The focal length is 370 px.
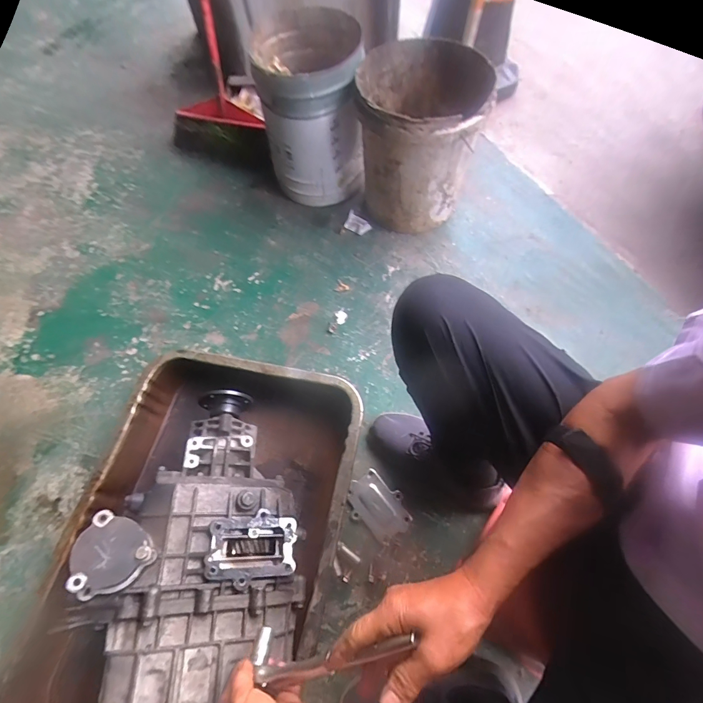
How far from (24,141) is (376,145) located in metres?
1.150

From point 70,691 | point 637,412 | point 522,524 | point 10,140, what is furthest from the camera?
point 10,140

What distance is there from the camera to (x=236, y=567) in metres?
0.534

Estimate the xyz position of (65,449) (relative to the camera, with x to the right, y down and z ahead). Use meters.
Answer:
(-0.588, 0.202, 0.771)

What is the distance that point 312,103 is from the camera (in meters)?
0.750

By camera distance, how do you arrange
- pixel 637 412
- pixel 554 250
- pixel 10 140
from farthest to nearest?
1. pixel 10 140
2. pixel 554 250
3. pixel 637 412

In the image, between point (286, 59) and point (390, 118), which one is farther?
point (286, 59)

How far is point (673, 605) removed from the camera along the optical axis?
0.303 meters

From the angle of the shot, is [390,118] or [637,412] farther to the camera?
[390,118]

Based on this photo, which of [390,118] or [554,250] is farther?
[554,250]

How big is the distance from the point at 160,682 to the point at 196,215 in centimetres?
98.6

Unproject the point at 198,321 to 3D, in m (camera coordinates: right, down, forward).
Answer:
(-0.368, -0.071, 0.902)

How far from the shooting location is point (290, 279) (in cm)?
94.5

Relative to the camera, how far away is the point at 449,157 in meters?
0.810

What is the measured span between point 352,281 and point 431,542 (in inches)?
23.64

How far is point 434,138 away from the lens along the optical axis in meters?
0.748

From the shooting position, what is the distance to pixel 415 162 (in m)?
0.792

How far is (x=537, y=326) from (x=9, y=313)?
4.165ft

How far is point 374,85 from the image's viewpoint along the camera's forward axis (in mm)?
880

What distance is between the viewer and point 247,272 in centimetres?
95.4

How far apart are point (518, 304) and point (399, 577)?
649mm

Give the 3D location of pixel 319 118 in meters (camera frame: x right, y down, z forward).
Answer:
(-0.067, -0.487, 0.782)

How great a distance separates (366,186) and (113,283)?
69.0 cm
